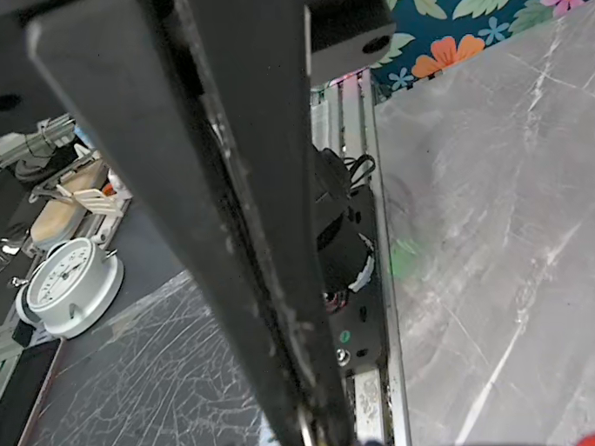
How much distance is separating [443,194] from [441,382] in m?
0.181

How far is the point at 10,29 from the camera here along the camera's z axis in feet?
0.300

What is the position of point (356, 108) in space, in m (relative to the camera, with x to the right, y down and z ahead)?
(0.078, -0.142, 0.737)

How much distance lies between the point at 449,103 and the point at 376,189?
0.131 metres

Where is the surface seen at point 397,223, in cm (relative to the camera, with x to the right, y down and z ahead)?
(10.1, -0.4, 58.4)

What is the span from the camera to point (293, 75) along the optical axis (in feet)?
0.306

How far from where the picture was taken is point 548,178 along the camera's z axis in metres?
0.517

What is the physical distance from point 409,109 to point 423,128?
4.3cm

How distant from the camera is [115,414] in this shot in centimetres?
61.8

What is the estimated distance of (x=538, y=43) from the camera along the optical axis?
632 mm

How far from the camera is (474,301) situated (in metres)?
0.485

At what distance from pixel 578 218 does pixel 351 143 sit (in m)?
0.283

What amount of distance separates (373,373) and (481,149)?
236 millimetres

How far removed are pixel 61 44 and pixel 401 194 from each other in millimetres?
534

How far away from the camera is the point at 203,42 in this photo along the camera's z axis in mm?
91

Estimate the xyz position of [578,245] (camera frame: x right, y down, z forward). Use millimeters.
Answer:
(220, 13, 464)

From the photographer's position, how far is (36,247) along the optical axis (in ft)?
2.993

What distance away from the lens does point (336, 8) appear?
0.134 m
